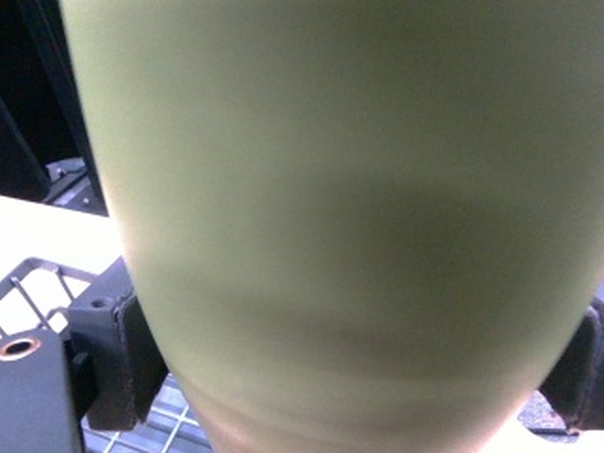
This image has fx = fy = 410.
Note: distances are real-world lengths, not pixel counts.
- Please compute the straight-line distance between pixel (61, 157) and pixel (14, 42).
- 38.8 centimetres
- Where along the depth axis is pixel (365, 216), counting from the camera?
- 4.2 centimetres
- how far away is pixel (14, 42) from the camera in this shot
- 112.8 centimetres
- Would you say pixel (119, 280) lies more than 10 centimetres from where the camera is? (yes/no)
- No
